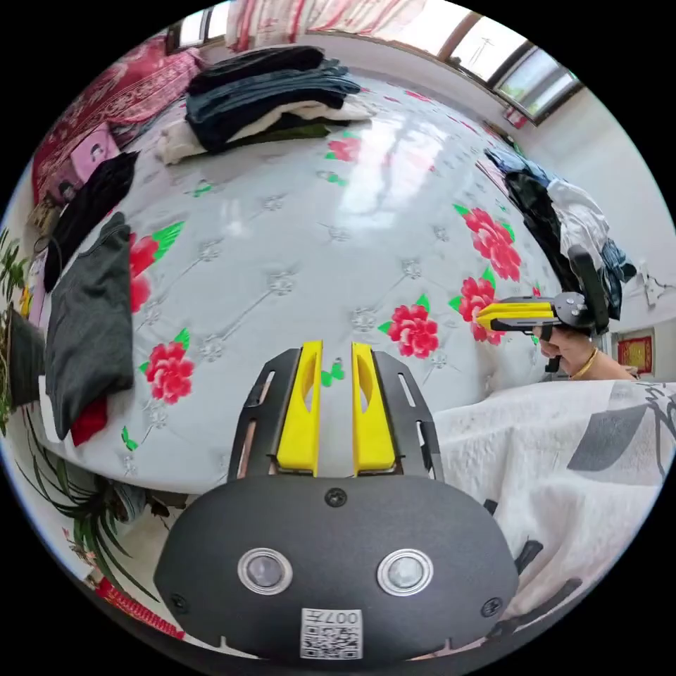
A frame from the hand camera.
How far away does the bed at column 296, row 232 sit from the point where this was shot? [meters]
0.265 m
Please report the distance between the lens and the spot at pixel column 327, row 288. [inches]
10.3 in
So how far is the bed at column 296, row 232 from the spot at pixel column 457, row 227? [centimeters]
33.6 cm
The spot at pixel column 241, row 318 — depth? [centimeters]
23.4 cm
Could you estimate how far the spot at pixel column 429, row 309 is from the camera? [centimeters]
29.1 cm
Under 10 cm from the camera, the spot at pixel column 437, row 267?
nope
